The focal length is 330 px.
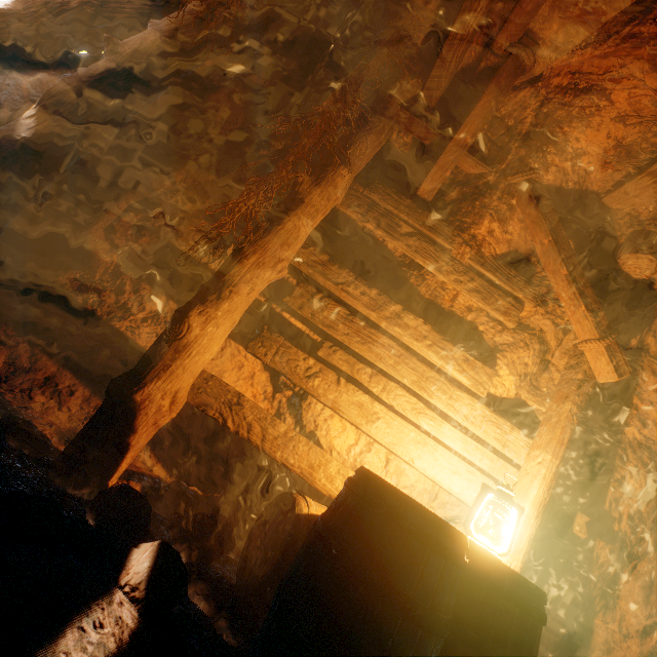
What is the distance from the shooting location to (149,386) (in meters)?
2.02

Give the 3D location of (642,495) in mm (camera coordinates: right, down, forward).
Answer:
(2786, 1482, 2918)

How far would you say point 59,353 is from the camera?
263 cm

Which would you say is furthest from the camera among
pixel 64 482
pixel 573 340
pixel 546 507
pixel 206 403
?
pixel 573 340

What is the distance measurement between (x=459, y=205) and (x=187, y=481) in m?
3.53

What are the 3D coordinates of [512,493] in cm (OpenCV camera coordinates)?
(112, 100, 199)

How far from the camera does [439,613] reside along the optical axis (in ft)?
4.32

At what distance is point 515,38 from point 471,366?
254 cm

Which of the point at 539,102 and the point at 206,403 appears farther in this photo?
the point at 539,102

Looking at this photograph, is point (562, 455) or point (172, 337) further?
point (562, 455)

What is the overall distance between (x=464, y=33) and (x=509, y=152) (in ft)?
3.21

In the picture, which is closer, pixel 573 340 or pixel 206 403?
pixel 206 403

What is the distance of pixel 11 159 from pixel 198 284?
151 centimetres

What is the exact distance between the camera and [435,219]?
308 centimetres

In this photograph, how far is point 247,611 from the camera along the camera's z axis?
1747mm

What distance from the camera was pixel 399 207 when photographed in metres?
3.04

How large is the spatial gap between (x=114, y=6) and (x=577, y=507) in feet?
20.6

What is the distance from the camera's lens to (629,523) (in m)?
2.90

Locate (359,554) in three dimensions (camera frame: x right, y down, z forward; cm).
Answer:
(13, 93, 135)

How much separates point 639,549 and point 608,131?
360cm

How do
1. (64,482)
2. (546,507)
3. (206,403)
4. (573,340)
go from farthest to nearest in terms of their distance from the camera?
1. (573,340)
2. (546,507)
3. (206,403)
4. (64,482)

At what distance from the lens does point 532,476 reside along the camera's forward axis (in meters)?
2.38

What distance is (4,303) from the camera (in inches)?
103
